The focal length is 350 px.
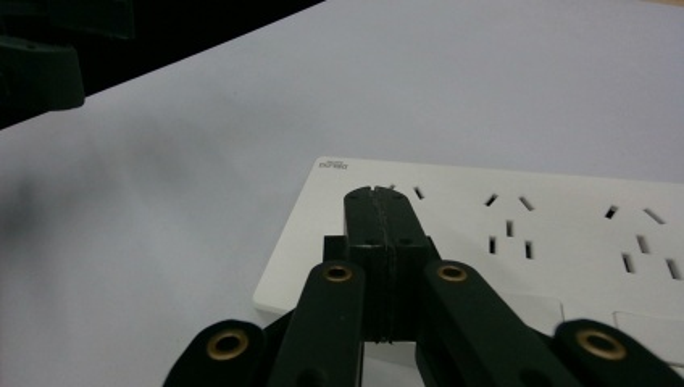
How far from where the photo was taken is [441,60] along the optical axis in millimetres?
281

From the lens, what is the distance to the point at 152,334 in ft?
0.51

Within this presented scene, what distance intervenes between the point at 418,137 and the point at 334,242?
0.492 ft

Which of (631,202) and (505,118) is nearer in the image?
(631,202)

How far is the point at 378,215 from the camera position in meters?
0.09

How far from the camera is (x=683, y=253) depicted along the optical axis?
0.393ft

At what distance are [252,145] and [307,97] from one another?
0.06 meters

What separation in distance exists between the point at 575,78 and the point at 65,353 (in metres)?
0.33

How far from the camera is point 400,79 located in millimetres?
269

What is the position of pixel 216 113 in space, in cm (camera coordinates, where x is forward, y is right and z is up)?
(27.4, -9.7, 6.2)

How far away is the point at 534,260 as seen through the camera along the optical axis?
12.6cm

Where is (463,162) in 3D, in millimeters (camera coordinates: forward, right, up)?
(200, 70, 18)

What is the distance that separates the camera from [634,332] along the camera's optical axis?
0.345 feet

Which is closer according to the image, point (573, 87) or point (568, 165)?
point (568, 165)

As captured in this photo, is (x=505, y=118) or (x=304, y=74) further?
(x=304, y=74)

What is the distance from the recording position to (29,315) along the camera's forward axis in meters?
0.17

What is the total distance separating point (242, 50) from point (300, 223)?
26.3 centimetres
